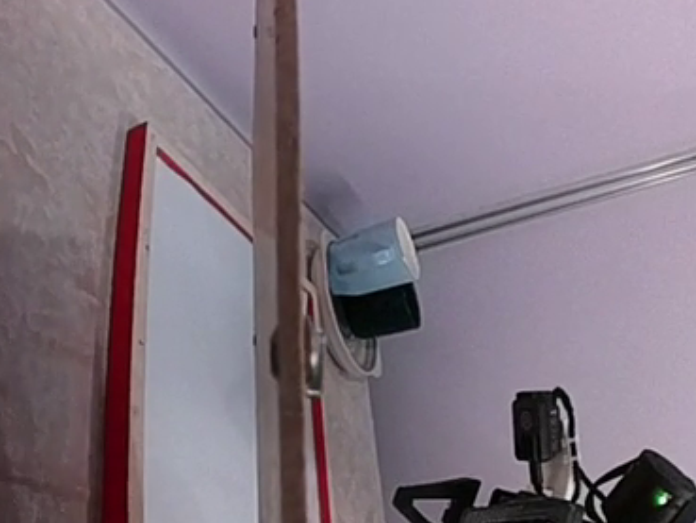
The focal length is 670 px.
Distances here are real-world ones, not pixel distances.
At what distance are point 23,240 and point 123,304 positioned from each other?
9.2cm

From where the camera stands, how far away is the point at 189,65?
665mm

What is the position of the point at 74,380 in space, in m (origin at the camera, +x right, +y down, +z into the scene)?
(-0.165, 0.071, 0.376)

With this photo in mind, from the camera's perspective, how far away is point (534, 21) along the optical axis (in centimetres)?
68.0

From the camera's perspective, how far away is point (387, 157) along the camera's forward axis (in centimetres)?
87.6

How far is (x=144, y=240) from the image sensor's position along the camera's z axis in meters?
0.47

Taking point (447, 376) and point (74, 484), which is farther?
point (447, 376)

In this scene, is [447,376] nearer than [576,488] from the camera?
No

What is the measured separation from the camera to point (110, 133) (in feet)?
1.60

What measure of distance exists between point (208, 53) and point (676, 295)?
72.9 cm

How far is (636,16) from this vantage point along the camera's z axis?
684mm

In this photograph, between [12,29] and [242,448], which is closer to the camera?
[12,29]

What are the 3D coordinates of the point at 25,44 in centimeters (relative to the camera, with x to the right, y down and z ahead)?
(-22.0, -15.5, 41.0)

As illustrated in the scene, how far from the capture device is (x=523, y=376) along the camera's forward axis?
0.94 metres

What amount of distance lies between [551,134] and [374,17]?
13.58 inches

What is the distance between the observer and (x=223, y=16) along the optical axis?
613mm

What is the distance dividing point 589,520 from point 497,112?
517 millimetres
